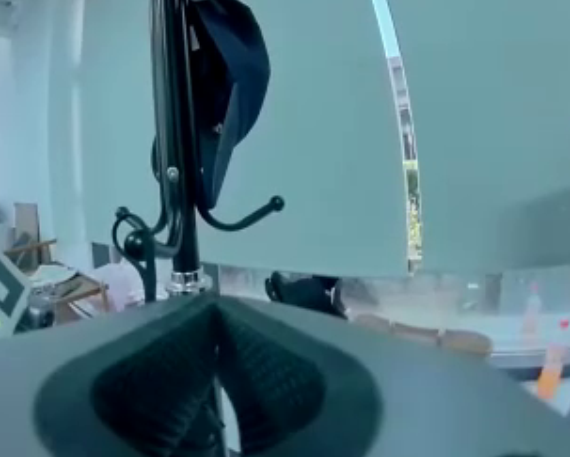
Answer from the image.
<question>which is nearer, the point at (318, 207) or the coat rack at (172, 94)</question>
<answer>the coat rack at (172, 94)</answer>
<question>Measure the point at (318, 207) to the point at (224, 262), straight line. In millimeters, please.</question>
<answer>approximately 415 mm</answer>
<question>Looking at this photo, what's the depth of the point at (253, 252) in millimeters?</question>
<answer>approximately 980 mm</answer>
